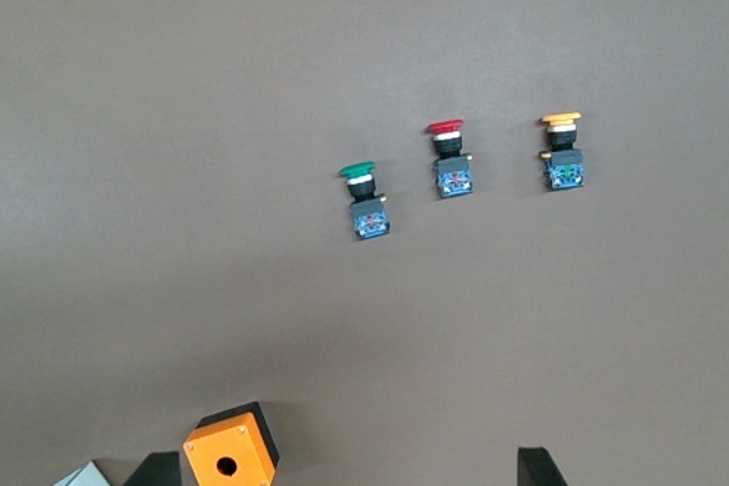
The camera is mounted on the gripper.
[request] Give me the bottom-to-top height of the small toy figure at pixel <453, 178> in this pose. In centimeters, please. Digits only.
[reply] 2.7
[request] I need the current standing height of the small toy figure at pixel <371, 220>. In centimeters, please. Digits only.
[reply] 2.7
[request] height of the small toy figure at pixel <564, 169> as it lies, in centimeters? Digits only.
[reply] 2.8
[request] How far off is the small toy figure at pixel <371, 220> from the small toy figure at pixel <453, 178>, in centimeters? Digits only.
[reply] 9.8
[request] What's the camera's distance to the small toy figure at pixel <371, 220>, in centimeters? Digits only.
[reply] 60.6
